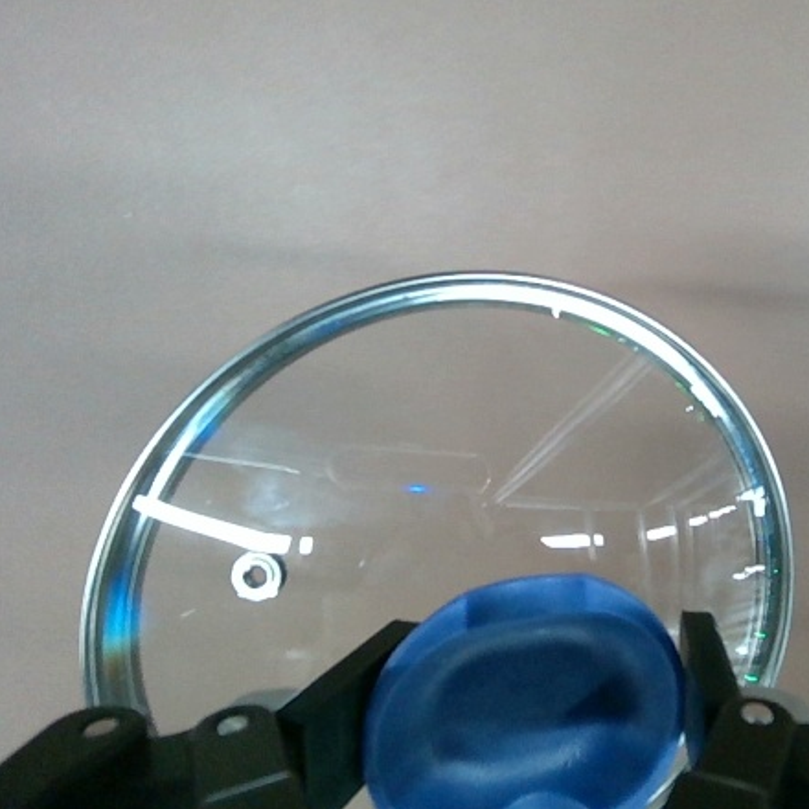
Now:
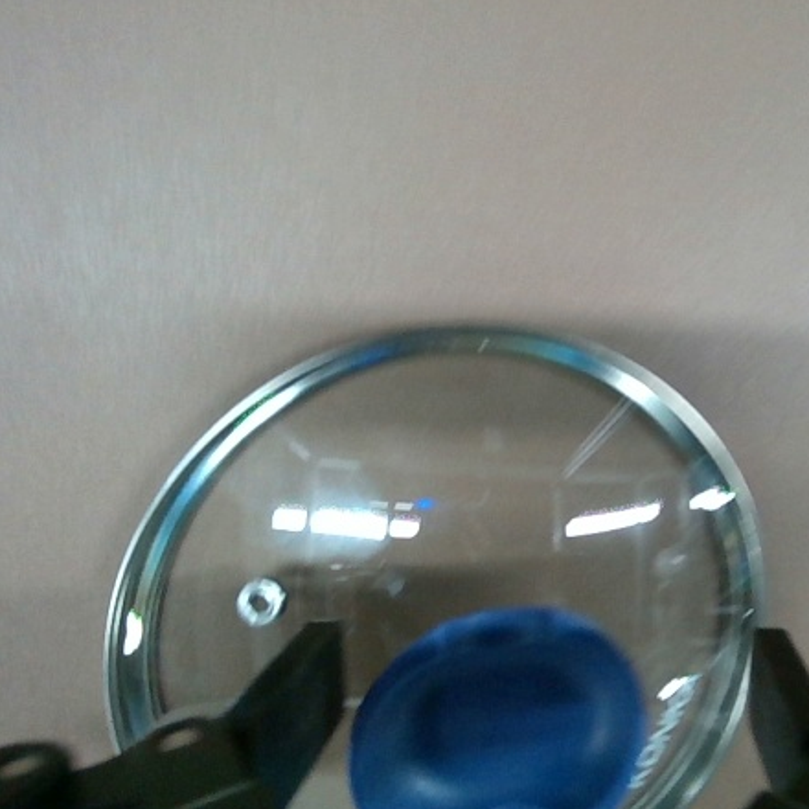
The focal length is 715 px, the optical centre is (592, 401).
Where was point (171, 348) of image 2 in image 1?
[245, 311]
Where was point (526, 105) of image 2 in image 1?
[415, 186]
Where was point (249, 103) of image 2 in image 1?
[276, 193]
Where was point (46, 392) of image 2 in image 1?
[195, 329]
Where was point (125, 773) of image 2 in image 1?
on the gripper
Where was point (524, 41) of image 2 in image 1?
[414, 151]
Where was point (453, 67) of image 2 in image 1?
[375, 168]
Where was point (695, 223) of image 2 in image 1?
[517, 251]
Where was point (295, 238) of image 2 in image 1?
[299, 259]
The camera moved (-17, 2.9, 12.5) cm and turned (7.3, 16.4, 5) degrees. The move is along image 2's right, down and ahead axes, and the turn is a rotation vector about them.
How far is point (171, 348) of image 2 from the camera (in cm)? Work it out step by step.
Same point in image 1: (245, 311)
Lens distortion: small
Corrected for the turn = (245, 311) rotated by (-7.3, -16.4, -5) degrees = (-59, 441)
Disparity in x = -59 - 171 = -230 px
Pixels from centre = -59 - 592 = -651 px
Depth = (focal length · move right - pixels from centre · move ahead) / disparity = (715 · (-17) - (-651) · 12.5) / (-230) = (-12155 - (-8137.5)) / (-230) = -4017.5 / (-230) = 17.5 cm
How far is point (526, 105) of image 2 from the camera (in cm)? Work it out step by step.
Same point in image 1: (415, 186)
Lens distortion: small
Corrected for the turn = (415, 186) rotated by (-7.3, -16.4, -5) degrees = (167, 289)
Disparity in x = 167 - 526 = -359 px
Pixels from centre = 167 - 592 = -425 px
Depth = (focal length · move right - pixels from centre · move ahead) / disparity = (715 · (-17) - (-425) · 12.5) / (-359) = (-12155 - (-5312.5)) / (-359) = -6842.5 / (-359) = 19.1 cm
